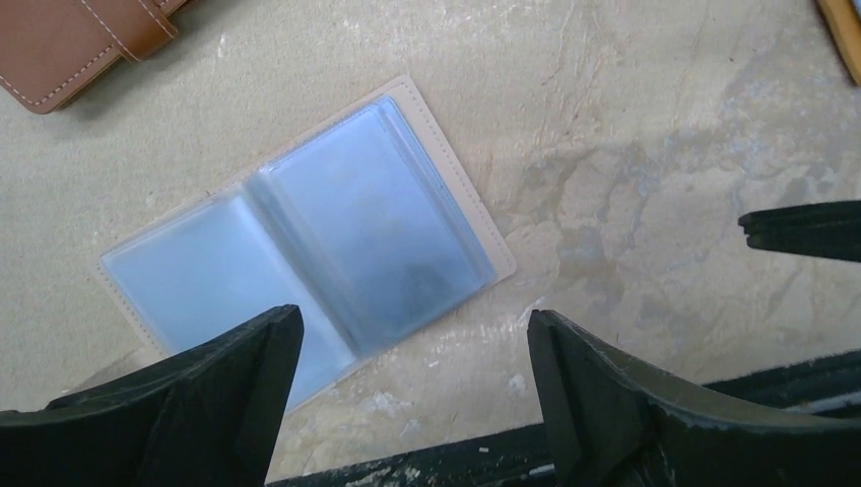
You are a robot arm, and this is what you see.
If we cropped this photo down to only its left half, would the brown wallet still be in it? Yes.
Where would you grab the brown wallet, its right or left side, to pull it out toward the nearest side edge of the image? Left.
